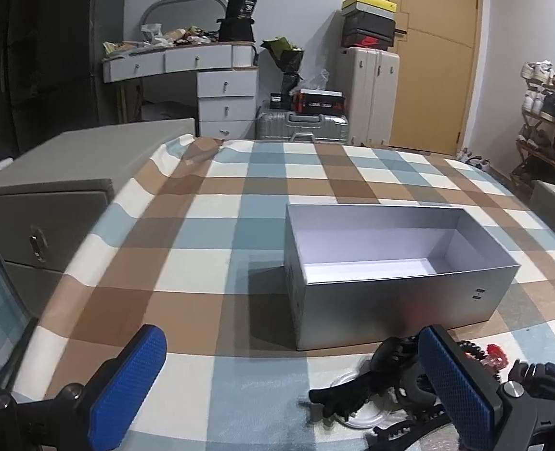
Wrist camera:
How far off is the spot at pixel <213, 149> from whoever took this picture? Roughly is fine. Reply in plain English. -> The depth is 0.55 metres.
How far off is the grey cabinet at <46, 203> from whoever took this picture? Roughly is fine. Reply in plain English. -> The depth is 0.36 metres.
How far off is the checked cloth at <205, 252> from whoever took this picture? Roughly is fine. Reply in plain English. -> The depth is 0.29 metres.
How far off is the spot at pixel <190, 83> from whoever took this picture? Roughly is fine. Reply in plain English. -> The depth is 1.88 metres.
